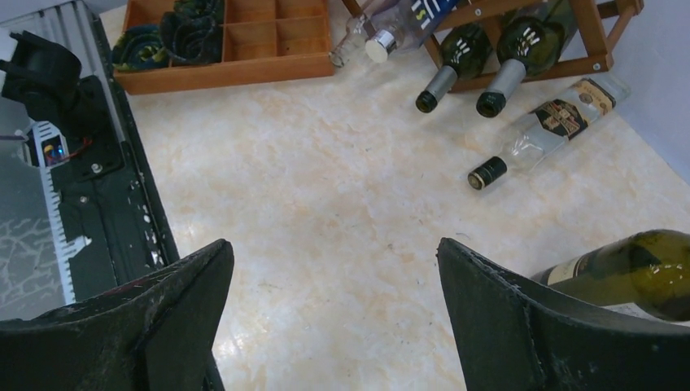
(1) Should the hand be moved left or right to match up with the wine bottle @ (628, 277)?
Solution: right
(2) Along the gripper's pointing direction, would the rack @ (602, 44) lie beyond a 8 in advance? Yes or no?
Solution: yes
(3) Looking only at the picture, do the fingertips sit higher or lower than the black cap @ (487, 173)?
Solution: lower
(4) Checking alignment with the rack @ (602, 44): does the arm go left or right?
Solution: right
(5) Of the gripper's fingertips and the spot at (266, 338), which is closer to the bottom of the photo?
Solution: the spot at (266, 338)
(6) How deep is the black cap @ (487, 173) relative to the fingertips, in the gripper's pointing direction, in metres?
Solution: 0.250 m
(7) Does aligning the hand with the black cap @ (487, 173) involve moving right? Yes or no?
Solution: yes
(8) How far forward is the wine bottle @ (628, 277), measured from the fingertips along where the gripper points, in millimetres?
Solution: 54 mm
